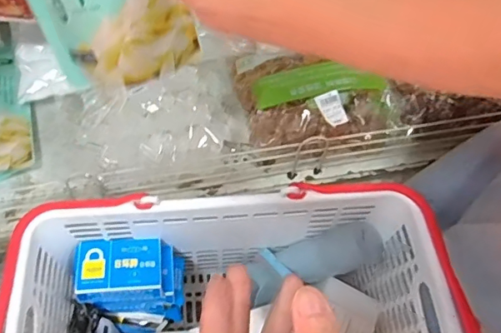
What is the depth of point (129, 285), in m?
0.573
